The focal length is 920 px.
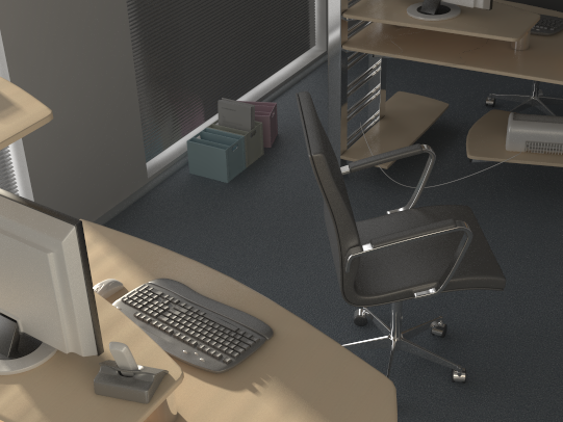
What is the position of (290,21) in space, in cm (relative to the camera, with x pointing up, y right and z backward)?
(121, 6, -591)

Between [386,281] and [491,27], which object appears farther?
[491,27]

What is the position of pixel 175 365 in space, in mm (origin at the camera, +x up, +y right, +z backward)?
(-377, -259, -2235)

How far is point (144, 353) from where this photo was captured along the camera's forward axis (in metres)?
2.27

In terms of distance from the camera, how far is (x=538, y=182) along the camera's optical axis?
187 inches

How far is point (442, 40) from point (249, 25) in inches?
55.5

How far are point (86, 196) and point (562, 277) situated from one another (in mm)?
2201

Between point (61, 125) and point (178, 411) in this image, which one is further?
point (61, 125)

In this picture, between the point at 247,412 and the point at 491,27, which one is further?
the point at 491,27

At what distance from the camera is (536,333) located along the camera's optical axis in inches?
146

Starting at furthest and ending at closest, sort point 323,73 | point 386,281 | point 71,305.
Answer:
point 323,73 → point 386,281 → point 71,305

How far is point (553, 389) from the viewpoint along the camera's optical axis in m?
3.43

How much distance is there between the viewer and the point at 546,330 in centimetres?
373

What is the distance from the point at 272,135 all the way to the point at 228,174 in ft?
1.59

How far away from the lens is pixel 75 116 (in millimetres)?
4201

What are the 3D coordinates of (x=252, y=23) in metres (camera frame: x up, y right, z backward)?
(1.12, -0.18, -5.50)

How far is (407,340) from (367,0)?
183 cm

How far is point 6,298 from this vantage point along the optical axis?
2244mm

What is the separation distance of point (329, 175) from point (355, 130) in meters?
2.51

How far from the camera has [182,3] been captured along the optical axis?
485 cm

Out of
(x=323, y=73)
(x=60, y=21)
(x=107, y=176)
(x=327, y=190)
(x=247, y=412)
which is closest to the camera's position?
(x=247, y=412)

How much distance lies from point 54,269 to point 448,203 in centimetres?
287

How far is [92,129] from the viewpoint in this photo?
14.2 feet
